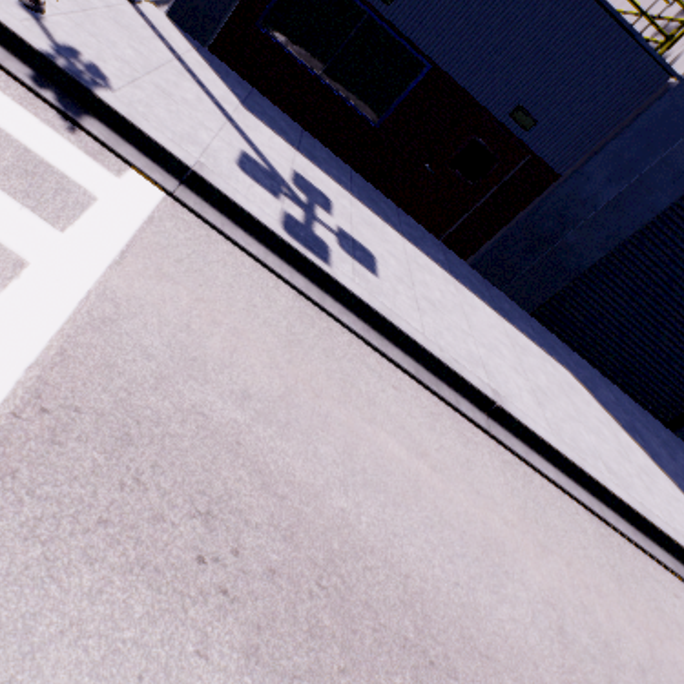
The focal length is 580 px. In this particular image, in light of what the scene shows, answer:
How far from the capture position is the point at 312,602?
4.01m

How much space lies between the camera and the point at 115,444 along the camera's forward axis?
11.8ft

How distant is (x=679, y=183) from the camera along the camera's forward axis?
40.2 feet

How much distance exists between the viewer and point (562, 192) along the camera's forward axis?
12.1 m

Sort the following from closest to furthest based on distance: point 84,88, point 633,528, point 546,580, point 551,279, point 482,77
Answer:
point 84,88 → point 546,580 → point 633,528 → point 482,77 → point 551,279

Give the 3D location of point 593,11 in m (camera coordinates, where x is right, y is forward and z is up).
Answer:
(4.34, 10.45, 5.84)

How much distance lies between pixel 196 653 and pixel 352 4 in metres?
10.7

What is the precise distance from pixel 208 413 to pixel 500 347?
271 inches

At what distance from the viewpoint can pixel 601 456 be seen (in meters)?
9.93

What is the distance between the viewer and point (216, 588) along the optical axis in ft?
11.5

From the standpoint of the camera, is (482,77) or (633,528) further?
(482,77)

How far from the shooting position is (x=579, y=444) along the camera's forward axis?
31.5 feet

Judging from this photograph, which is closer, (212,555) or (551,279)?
(212,555)

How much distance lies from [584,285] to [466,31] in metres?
6.26

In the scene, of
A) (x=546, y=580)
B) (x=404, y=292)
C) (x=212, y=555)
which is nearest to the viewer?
(x=212, y=555)

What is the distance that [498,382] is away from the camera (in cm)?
893

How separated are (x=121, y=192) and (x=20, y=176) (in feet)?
3.62

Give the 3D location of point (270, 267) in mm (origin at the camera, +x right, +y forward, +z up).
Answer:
(-857, 6656, 885)

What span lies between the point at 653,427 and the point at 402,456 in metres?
10.4

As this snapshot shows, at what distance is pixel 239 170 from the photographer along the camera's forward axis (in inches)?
291

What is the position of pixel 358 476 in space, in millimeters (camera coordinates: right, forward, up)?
(94, 5310, -1142)

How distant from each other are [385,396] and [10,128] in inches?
186

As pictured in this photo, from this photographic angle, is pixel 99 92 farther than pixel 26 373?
Yes
